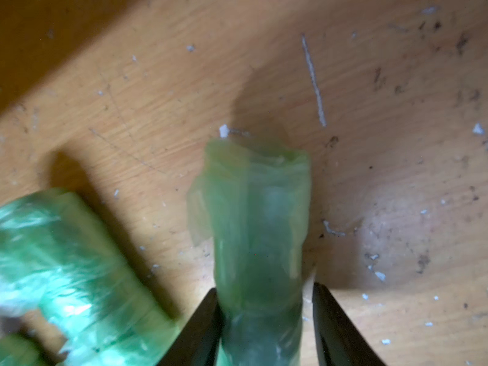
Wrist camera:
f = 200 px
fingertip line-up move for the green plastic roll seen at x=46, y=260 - 4 inches left, 1 inch up
